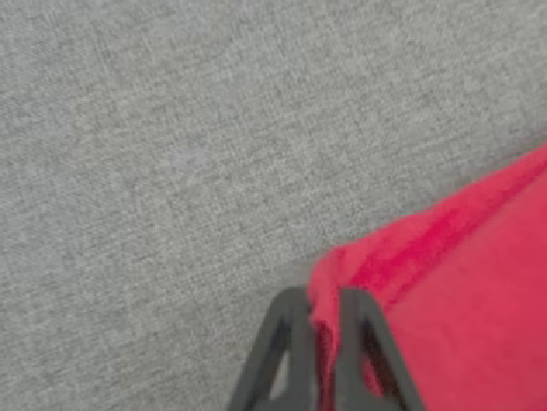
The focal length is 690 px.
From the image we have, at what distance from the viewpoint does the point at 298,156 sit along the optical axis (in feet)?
0.50

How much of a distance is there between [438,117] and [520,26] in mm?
30

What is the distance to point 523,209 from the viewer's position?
0.13m

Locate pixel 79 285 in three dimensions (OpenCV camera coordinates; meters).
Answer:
(-0.041, 0.017, 0.152)

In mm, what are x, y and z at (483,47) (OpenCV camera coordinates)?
(47, -36, 154)

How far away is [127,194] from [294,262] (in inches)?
1.59

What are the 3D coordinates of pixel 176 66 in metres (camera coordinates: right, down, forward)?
(-0.022, -0.032, 0.163)

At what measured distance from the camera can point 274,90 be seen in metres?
0.16

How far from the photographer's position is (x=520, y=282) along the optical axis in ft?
0.41

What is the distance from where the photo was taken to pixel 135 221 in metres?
0.15

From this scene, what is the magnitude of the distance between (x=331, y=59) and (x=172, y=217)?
0.05 m

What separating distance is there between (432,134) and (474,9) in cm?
3.3

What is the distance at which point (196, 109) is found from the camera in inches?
6.28

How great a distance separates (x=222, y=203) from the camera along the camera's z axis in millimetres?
153

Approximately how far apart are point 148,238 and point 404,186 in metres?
0.06

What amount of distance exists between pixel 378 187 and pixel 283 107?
29 millimetres

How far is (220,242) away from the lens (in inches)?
5.92

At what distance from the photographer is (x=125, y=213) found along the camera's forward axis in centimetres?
15.5
